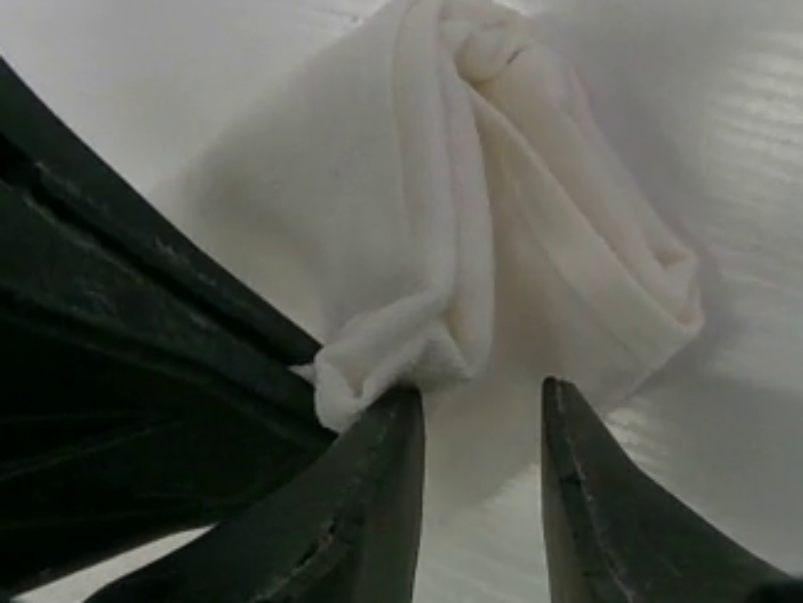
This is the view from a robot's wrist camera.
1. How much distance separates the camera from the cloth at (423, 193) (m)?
0.151
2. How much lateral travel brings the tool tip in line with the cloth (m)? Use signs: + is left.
0.009
